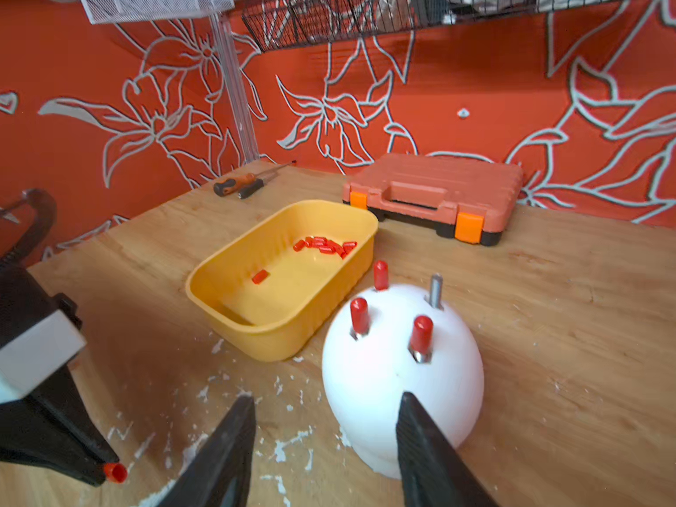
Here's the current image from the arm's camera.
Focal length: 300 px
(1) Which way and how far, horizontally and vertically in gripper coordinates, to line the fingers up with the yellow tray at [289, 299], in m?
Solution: Move 0.052 meters to the left and 0.157 meters down.
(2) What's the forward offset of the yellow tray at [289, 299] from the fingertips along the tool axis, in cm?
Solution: Something like 26.2 centimeters.
